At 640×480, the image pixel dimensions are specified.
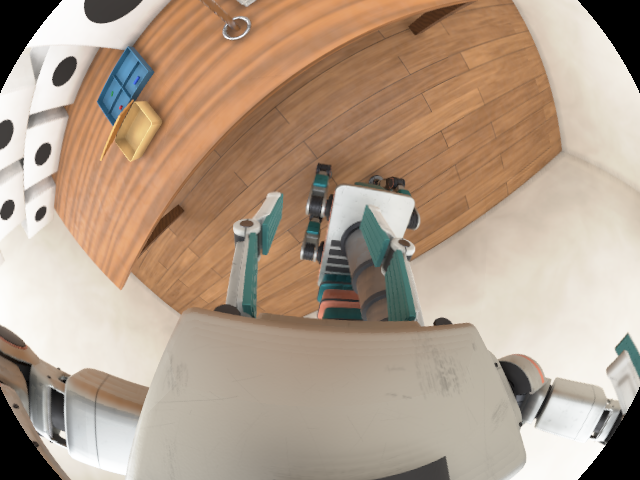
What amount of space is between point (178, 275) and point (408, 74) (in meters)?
2.340

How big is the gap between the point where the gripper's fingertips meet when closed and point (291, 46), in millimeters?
428

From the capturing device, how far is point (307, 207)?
78.9 centimetres

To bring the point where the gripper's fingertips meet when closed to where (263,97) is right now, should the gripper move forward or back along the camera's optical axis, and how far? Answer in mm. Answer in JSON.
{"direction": "forward", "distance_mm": 210}

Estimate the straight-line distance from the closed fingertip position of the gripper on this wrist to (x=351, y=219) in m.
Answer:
0.595

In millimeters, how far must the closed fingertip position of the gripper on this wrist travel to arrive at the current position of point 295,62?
403

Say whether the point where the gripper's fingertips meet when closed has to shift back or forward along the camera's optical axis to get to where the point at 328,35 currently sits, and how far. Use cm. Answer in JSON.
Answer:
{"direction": "forward", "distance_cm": 13.2}

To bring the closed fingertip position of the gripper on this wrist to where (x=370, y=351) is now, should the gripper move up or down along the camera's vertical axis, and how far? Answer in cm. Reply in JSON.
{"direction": "down", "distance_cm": 4.5}

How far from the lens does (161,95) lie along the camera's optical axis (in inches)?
13.46

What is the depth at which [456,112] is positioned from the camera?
38.01 inches

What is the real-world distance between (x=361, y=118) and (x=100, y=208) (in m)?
1.320

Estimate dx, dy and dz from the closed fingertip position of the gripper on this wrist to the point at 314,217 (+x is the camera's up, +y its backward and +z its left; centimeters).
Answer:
(9.4, -86.4, 3.0)

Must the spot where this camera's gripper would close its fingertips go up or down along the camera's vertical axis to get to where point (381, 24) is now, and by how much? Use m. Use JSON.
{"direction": "up", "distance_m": 0.461}

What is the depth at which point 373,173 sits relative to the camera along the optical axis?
3.964 ft

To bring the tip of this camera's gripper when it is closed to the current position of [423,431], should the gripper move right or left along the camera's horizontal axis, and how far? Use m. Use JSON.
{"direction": "right", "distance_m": 0.019}

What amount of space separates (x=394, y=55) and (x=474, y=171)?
3.076 feet

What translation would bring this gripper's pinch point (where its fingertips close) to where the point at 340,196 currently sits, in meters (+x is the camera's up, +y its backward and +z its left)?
(0.131, -0.535, -0.066)

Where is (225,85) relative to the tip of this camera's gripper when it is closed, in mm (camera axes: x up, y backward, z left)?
(332, -185, 216)

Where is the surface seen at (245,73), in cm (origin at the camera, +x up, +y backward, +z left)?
(36.7, -34.6, 16.4)

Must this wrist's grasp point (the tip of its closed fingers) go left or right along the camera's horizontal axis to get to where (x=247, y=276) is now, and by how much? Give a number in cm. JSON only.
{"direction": "left", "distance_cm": 3.5}
